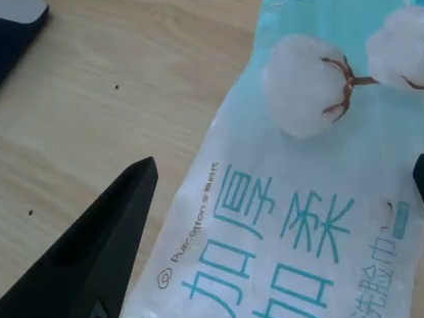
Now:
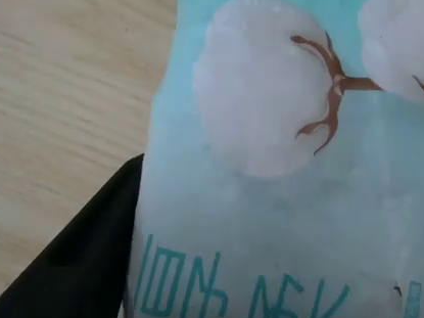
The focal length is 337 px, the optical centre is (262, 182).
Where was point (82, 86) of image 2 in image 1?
[182, 112]
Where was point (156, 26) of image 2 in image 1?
[235, 71]
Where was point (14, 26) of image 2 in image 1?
[145, 76]
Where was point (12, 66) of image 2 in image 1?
[140, 101]
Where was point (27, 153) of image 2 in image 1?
[142, 156]
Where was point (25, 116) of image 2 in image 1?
[144, 131]
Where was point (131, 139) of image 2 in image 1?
hidden
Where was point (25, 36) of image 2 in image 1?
[150, 82]
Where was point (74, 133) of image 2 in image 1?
[174, 142]
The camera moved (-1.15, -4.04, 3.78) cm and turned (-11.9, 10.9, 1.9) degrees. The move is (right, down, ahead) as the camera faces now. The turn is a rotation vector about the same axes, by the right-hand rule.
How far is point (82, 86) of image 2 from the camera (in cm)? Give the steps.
Same point in image 1: (182, 112)
Lens distortion: small
Without the rotation = (182, 112) rotated by (11.9, -10.9, -1.9) degrees = (97, 31)
Disparity in y = 31 - 86 = -55 px
Pixels from centre = 31 - 182 = -151 px
Depth = (focal length × move down - pixels from centre × move ahead) / disparity = (337 × (-4.04) - (-151) × 3.78) / (-55) = (-1361.48 - (-570.78)) / (-55) = -790.7 / (-55) = 14.4 cm
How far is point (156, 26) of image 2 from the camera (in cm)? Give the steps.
Same point in image 1: (235, 71)
Lens distortion: small
Without the rotation = (235, 71) rotated by (11.9, -10.9, -1.9) degrees = (157, -18)
Disparity in y = -18 - 26 = -44 px
Pixels from centre = -18 - 182 = -200 px
Depth = (focal length × move down - pixels from centre × move ahead) / disparity = (337 × (-4.04) - (-200) × 3.78) / (-44) = (-1361.48 - (-756)) / (-44) = -605.48 / (-44) = 13.8 cm
